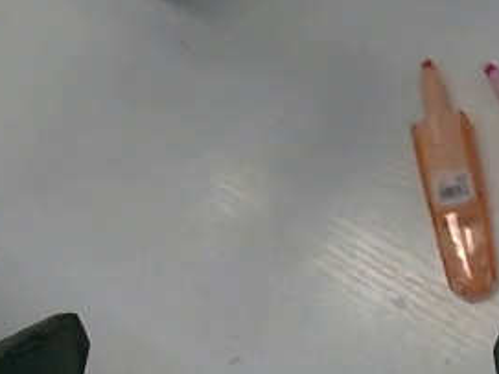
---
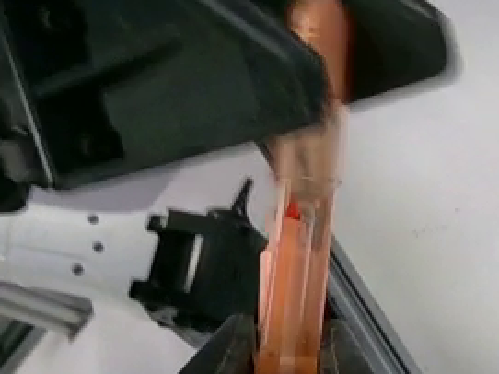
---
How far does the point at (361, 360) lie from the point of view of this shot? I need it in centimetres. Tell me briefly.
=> Around 11.3 cm.
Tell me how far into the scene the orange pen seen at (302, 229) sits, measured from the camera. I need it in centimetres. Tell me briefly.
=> The orange pen seen at (302, 229) sits about 12.6 cm away.
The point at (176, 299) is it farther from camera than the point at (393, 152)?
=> no
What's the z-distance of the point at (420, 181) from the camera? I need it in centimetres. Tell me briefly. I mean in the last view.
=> Approximately 54.3 cm.
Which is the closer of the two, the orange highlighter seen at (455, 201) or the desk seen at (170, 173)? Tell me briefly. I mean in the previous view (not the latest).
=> The orange highlighter.
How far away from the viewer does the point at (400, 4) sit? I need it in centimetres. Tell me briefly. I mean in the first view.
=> Roughly 36.1 cm.
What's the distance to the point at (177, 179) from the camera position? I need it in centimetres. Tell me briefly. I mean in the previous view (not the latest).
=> Around 38.2 cm.
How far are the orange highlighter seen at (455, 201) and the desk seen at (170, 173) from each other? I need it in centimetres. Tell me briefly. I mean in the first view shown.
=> Straight line: 15.2 cm.
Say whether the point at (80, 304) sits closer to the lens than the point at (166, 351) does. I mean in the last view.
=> no
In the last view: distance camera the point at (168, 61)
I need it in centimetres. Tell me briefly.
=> About 14.6 cm from the camera.
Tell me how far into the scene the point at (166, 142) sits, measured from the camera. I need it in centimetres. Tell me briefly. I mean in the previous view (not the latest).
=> Somewhere near 39.2 cm.
